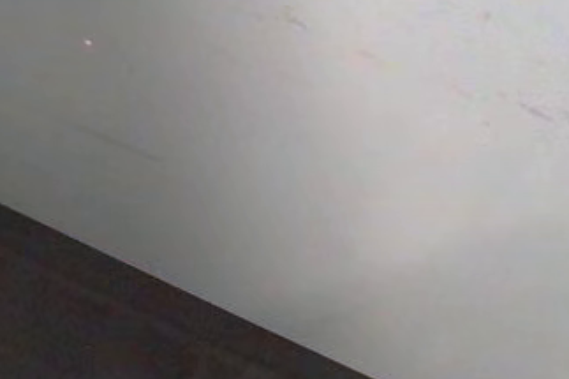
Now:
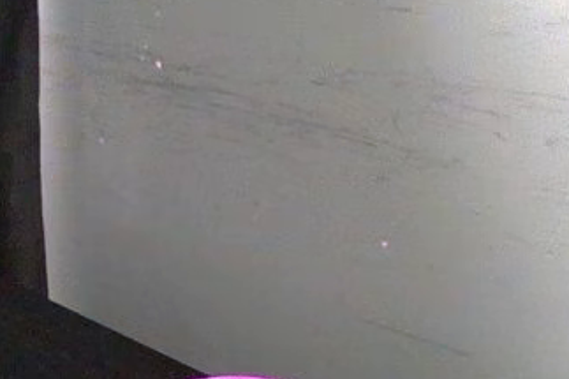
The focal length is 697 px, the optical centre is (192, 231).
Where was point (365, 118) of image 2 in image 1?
out of view
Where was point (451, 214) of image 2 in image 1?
[154, 16]
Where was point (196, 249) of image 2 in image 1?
out of view
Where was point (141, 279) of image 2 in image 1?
out of view
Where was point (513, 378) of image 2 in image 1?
[196, 184]
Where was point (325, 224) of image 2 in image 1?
[29, 18]
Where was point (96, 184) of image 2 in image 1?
out of view
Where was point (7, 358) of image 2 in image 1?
out of view
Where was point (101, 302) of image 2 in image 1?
out of view
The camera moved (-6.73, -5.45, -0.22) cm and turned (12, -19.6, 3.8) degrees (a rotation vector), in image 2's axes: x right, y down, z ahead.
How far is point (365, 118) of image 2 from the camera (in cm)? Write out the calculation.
Same point in image 1: out of view, so can't triangulate
Estimated depth ≈ 72.0 cm
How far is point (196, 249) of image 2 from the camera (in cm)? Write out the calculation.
Same point in image 1: out of view, so can't triangulate
Estimated depth ≈ 88.8 cm
